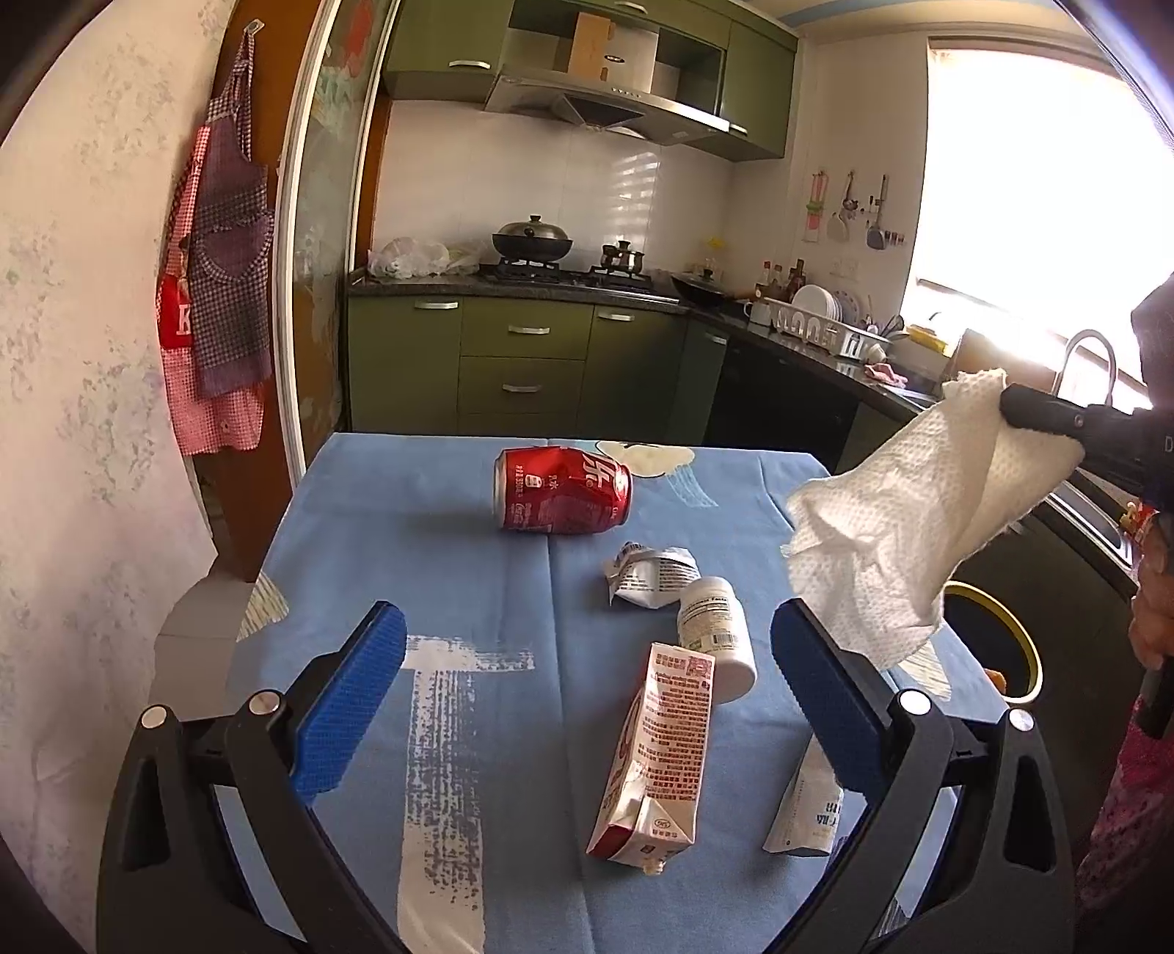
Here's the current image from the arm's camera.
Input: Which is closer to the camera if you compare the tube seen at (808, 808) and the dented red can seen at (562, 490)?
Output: tube
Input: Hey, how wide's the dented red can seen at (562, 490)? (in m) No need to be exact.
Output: 0.07
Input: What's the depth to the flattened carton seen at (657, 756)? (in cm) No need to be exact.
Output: 18
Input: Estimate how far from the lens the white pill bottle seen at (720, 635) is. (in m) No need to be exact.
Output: 0.25
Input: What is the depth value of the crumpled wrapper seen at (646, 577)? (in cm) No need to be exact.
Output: 33
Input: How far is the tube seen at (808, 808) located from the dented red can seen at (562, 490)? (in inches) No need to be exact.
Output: 11
